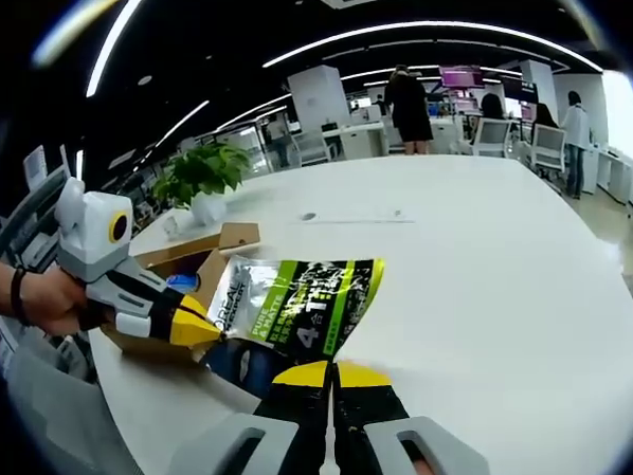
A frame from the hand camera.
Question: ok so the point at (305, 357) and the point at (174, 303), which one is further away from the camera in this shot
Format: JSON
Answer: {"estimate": "point at (174, 303)"}

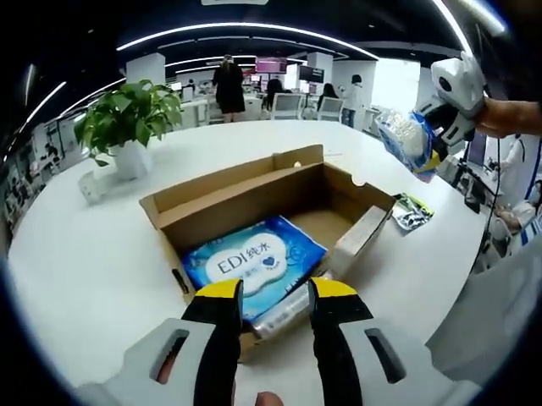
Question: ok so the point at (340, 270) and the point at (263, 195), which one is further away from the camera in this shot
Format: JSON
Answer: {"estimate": "point at (263, 195)"}

